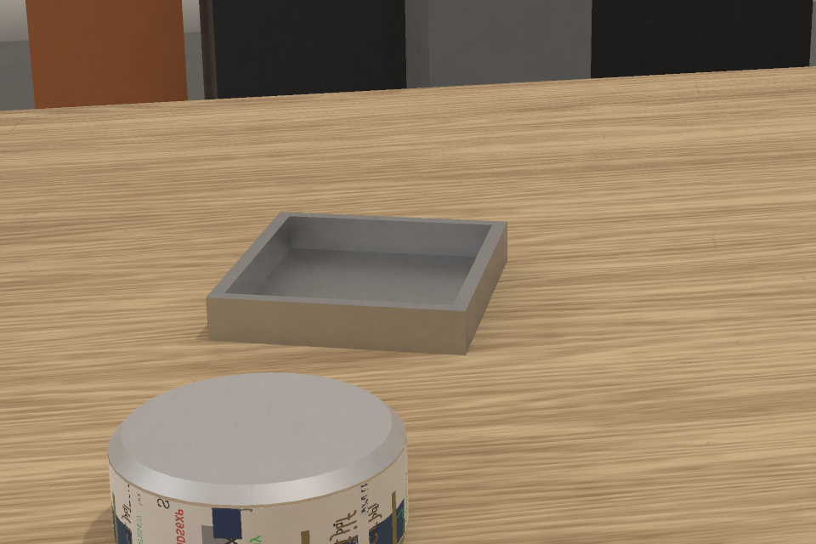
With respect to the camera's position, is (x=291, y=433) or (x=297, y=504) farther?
(x=291, y=433)

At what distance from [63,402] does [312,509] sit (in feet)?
0.553

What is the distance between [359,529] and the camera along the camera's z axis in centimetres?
48.9

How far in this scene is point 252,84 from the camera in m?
2.543

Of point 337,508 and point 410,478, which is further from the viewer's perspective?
point 410,478

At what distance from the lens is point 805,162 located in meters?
0.877

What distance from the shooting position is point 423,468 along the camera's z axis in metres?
0.563

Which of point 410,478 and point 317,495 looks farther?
point 410,478

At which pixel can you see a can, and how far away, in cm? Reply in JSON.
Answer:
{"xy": [260, 464], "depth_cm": 48.7}

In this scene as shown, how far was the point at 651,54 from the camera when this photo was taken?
3.778 m

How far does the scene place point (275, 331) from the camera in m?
0.662

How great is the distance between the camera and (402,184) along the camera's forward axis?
854 mm

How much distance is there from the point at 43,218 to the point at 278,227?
5.30 inches

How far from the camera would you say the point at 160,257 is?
0.760 metres

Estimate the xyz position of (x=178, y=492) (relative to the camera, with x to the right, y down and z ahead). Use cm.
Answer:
(-6.1, 5.9, 47.8)

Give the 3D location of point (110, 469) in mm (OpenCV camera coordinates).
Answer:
(-83, 55, 500)

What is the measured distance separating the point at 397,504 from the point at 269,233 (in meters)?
0.250

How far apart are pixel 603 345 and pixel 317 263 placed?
140 mm
